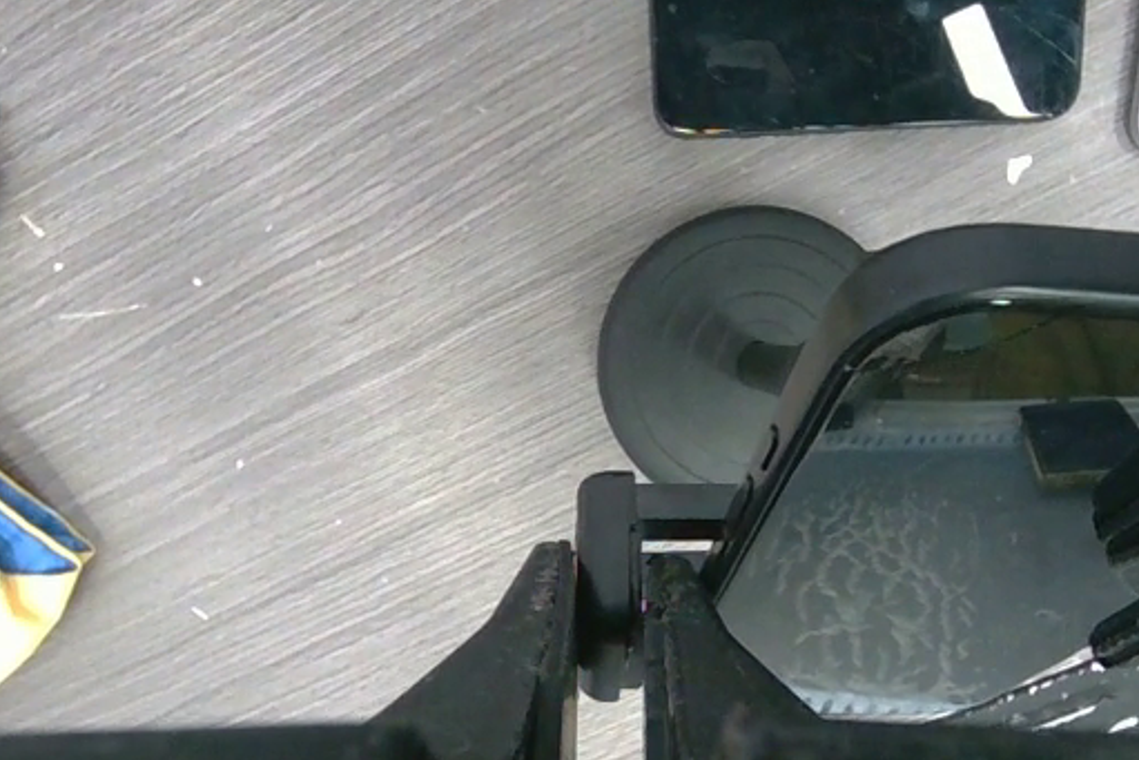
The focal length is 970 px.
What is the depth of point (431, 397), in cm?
37.7
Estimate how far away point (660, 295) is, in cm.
35.5
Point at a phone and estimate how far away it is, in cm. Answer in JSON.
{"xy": [841, 23], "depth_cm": 32.8}
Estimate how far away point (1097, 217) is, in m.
0.345
